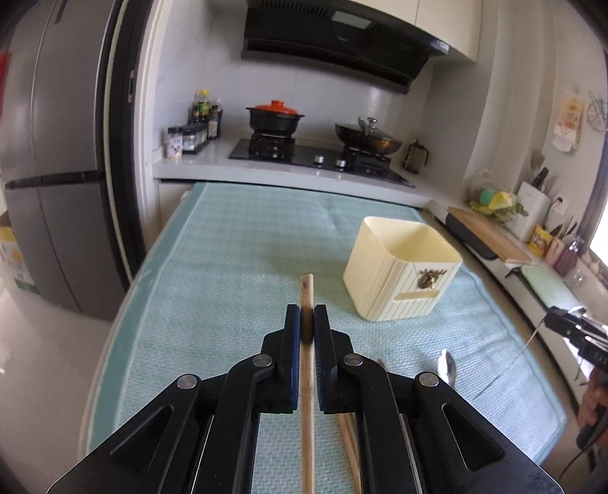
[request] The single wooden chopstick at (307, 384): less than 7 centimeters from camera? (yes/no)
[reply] No
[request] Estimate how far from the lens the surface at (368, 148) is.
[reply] 93.2 centimeters
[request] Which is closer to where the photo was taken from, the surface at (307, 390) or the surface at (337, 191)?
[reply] The surface at (307, 390)
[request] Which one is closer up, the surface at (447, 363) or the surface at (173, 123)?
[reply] The surface at (447, 363)
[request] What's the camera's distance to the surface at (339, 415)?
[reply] 23.2 centimeters
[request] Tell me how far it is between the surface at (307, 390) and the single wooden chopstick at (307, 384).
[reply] 0.3 centimeters
